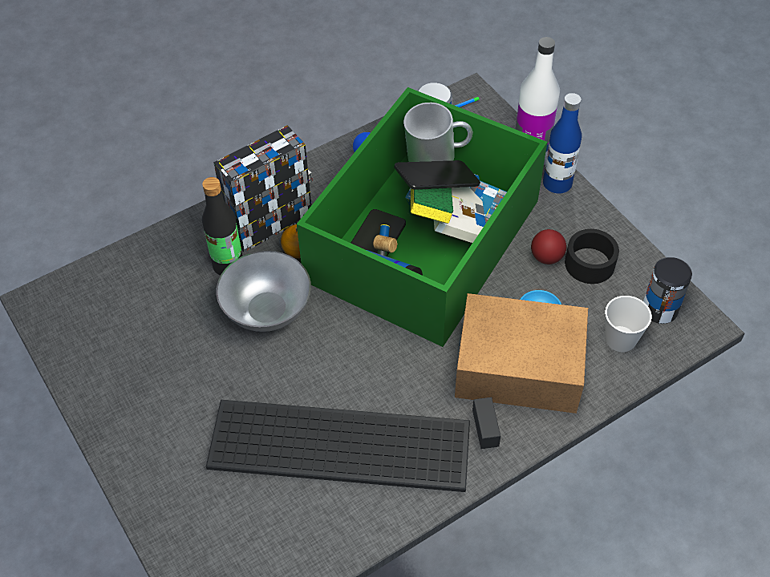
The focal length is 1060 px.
[request] Tell me the distance from the viewpoint to the box at x=265, y=186.
[reply] roughly 1.96 meters
[request] For this image, determine the depth of the bottle at x=539, y=96.
[reply] roughly 2.02 meters
[request] I need to know which is nearer the camera, the surface at x=156, y=445 or the surface at x=487, y=158.
[reply] the surface at x=156, y=445
[request] Tell me how far into the scene the cylinder at x=385, y=244 sits, measured from the camera.
[reply] roughly 1.98 meters
[request] hey which is further back, the surface at x=21, y=300 or the surface at x=766, y=369
[reply] the surface at x=766, y=369
[request] Depth to the surface at x=415, y=274, please.
[reply] roughly 1.81 meters
[request] So how far is the surface at x=156, y=445 from the bottle at x=539, y=96?
[reply] roughly 0.96 meters
